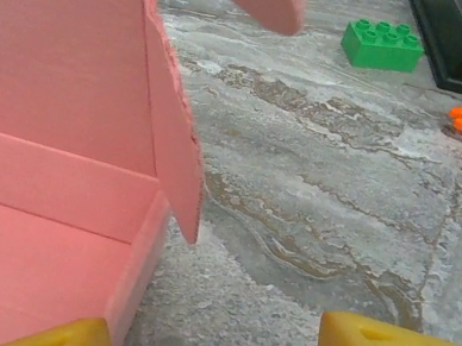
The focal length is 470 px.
To measure how far the green Duplo brick @ (373, 45) is from the gripper, holding the tape's zero end at the gripper, which way would the tape run as seen from the camera, right or left? Answer: right
Which way should the gripper drift, right or left, to steer clear of the pink box @ (13, 152)? Answer: right
Which image half, right or left, should the arm drop a lid in so it shares a side with the green Duplo brick @ (373, 45)? Answer: right
